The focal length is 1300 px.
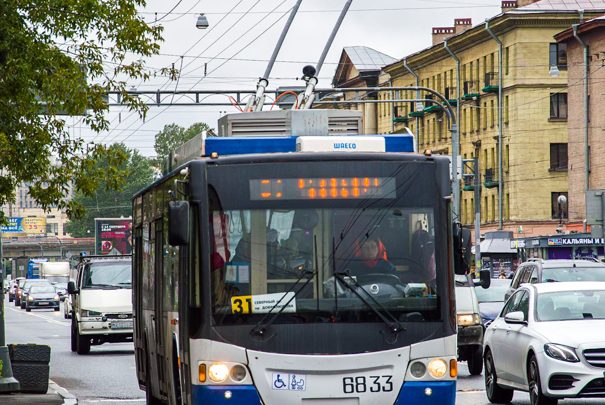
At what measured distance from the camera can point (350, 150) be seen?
461 inches

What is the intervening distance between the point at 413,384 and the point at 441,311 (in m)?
0.68

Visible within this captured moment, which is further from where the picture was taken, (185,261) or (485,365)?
(485,365)

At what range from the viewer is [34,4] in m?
14.8

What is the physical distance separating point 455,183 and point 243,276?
31825 millimetres

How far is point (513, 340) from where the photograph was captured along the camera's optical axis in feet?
51.3

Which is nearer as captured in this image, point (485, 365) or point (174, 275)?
point (174, 275)

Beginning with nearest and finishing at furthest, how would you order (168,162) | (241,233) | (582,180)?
(241,233) → (168,162) → (582,180)

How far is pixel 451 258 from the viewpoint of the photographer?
11487 mm

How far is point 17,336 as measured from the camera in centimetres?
3884

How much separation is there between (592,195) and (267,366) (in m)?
22.1

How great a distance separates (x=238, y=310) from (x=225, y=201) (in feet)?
3.18

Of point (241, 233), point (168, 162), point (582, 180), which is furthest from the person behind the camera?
point (582, 180)

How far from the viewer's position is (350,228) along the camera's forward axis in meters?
11.3

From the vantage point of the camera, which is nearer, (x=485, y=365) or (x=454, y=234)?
(x=454, y=234)

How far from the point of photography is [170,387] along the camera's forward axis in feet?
41.8

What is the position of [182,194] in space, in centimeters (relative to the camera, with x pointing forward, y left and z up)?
(1167, 107, 8)

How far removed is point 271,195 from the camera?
1134 centimetres

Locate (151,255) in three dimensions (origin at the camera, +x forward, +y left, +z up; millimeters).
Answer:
(14281, 1646, -575)

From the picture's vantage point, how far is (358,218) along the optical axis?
1132cm

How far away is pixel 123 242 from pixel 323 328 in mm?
63789

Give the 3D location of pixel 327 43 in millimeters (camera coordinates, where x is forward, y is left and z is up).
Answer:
(20066, -383, 2448)

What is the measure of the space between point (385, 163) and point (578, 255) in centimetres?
5305
